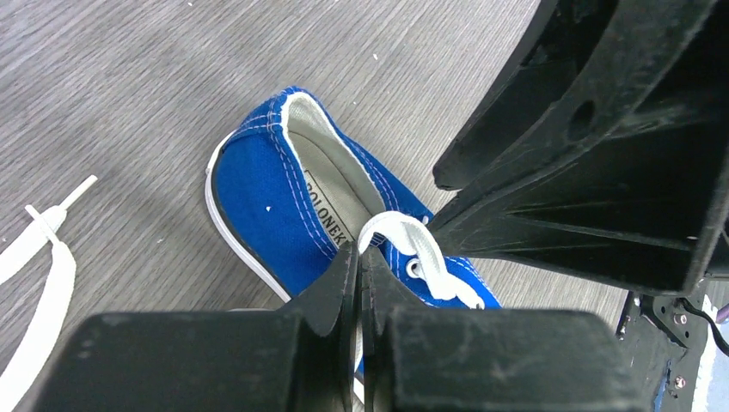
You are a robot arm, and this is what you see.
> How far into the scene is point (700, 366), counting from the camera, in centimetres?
34.3 centimetres
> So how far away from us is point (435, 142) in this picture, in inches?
9.8 inches
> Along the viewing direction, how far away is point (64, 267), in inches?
5.9 inches
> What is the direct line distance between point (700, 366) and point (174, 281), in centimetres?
45.1 centimetres
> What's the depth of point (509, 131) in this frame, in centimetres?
13.7 centimetres
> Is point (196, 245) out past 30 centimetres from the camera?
No
